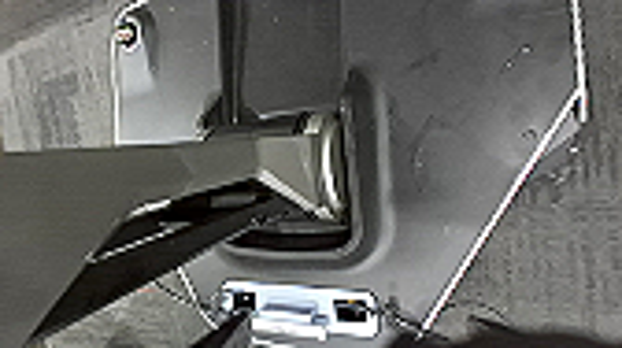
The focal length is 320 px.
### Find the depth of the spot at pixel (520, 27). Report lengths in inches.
13.1 in

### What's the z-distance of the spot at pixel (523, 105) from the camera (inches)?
13.1 in

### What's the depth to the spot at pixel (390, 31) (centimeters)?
38.2 cm

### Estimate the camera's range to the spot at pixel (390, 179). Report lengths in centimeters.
38.7 cm

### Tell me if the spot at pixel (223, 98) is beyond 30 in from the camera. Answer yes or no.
No

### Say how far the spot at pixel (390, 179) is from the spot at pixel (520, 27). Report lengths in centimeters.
20.6 cm

